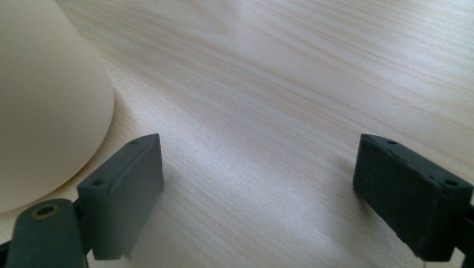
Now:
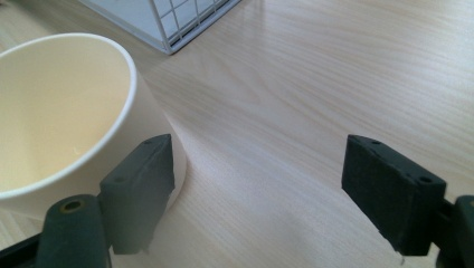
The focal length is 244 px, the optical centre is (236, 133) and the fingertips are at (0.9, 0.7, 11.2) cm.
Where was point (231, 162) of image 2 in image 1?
[186, 105]
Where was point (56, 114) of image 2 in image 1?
out of view
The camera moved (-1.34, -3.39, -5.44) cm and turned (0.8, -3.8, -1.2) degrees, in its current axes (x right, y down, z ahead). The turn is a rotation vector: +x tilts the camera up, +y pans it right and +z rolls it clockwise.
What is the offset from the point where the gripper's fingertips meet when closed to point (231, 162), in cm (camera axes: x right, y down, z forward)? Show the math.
Match in image 1: (186, 105)
Lens distortion: small
Without the rotation = (186, 105) rotated by (-0.8, 3.8, 1.2) degrees = (203, 108)
Parallax in y = 108 − 162 = -54 px
Pixels from centre = 108 − 133 = -25 px
Depth = (focal length × move down − pixels from centre × move ahead) ÷ parallax = (244 × (-3.39) − (-25) × (-5.44)) ÷ (-54) = (-827.16 − 136) ÷ (-54) = -963.16 ÷ (-54) = 17.8 cm
Right of the camera = (x − centre x) × depth ÷ focal length = (231 − 236) × 17.8 ÷ 244 = -0.4 cm
Down from the camera = (y − centre y) × depth ÷ focal length = (162 − 133) × 17.8 ÷ 244 = 2.1 cm
Offset = (right, down, depth) − fingertips = (-0.4, 2.1, 17.8) − (0.9, 0.7, 11.2) = (-1.3, 1.4, 6.6) cm
Is that point where the fingertips would close? no
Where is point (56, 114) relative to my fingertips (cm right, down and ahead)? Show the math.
Match in image 1: out of view, so can't triangulate
Depth ≈ 14.6 cm
Right of the camera = (x − centre x) × depth ÷ focal length = (56 − 236) × 14.6 ÷ 244 = -10.8 cm
Down from the camera = (y − centre y) × depth ÷ focal length = (114 − 133) × 14.6 ÷ 244 = -1.1 cm
Offset = (right, down, depth) − fingertips = (-10.8, -1.1, 14.6) − (0.9, 0.7, 11.2) = (-11.7, -1.8, 3.4) cm
Is that point where the fingertips would close? no
